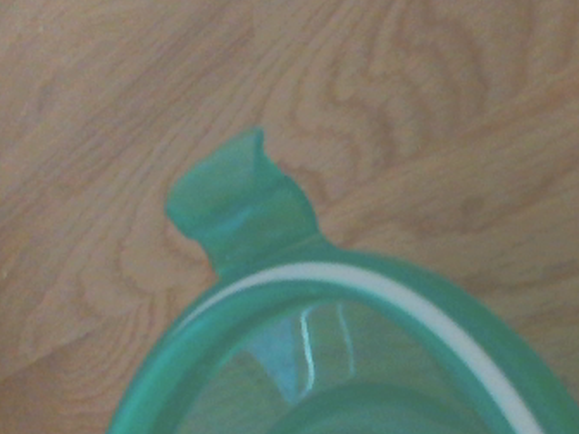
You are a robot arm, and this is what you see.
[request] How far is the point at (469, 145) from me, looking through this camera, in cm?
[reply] 22.1
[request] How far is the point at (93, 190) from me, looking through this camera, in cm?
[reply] 40.0
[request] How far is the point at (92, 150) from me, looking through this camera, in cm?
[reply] 40.6
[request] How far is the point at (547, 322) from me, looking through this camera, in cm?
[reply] 19.7
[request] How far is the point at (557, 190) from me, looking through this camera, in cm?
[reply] 19.7
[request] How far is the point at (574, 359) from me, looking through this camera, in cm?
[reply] 19.0
